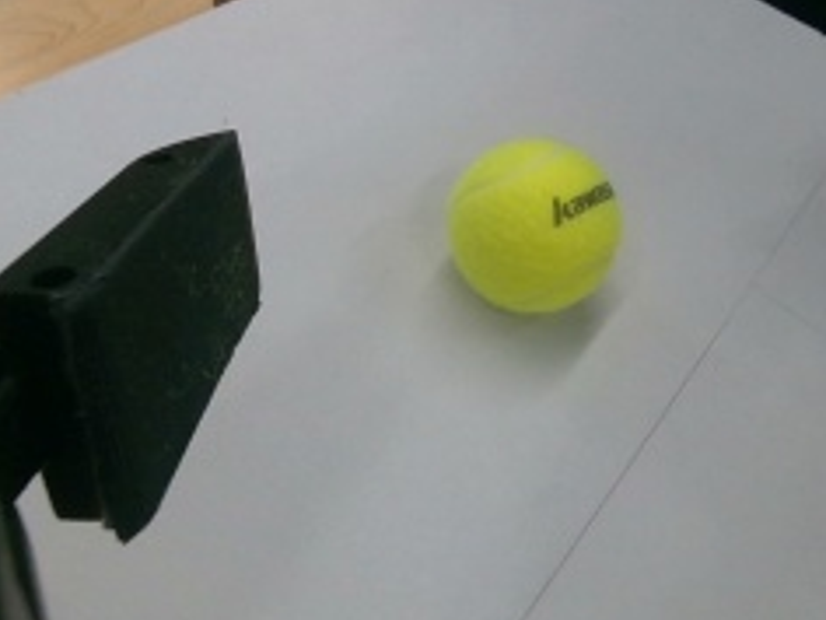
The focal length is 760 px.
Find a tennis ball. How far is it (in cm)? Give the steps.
Pixel: (533, 208)
Edges: (449, 225), (621, 225)
Size in the image = 621 - 449 = 172 px
Real size ≈ 6.3 cm
Distance = focal length × real size / size in the image = 760 × 6.3 / 172 = 27.8 cm
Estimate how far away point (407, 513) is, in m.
0.24
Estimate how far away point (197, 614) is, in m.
0.21
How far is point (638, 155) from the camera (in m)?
0.39
